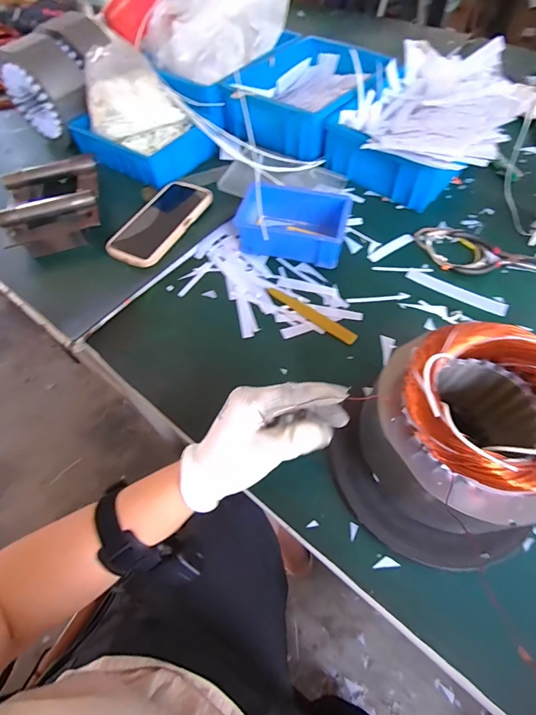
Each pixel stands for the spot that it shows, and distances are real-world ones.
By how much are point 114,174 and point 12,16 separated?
0.829 m

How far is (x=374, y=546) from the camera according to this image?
1.121 ft

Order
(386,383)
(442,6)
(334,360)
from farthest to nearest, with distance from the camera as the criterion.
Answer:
(442,6)
(334,360)
(386,383)

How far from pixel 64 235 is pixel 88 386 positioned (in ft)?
2.959

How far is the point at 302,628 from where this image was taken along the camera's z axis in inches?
36.98

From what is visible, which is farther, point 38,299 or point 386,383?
point 38,299

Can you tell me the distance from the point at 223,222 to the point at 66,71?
0.385m

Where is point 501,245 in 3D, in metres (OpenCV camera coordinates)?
(0.340, -0.164, 0.525)

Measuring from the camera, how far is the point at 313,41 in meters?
0.699

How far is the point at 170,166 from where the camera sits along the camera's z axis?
58.1cm

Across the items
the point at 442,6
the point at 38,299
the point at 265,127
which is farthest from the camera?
the point at 442,6

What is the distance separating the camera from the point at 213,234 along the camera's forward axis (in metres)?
0.541

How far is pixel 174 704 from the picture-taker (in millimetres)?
334

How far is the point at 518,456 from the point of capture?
0.764 ft

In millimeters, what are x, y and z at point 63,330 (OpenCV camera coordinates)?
(-252, -35, 457)

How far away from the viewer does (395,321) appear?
1.510 ft

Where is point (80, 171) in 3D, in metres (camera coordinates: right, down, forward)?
(-0.294, -0.294, 0.573)

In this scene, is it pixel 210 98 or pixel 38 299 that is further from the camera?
pixel 210 98

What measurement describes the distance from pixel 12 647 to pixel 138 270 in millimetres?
402

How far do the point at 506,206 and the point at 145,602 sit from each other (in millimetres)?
763

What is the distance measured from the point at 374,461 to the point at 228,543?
0.288 metres

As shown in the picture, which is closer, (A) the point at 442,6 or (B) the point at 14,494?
(B) the point at 14,494

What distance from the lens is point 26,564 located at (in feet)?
1.039
